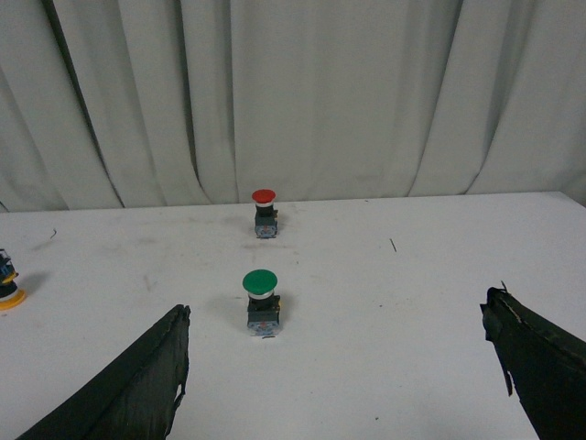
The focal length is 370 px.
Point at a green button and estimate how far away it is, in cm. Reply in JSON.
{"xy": [259, 281], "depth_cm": 40.2}
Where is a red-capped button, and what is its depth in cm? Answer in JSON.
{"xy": [261, 196], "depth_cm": 58.5}
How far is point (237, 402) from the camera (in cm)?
36.0
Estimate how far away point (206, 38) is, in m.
0.527
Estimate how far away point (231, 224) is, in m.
0.657
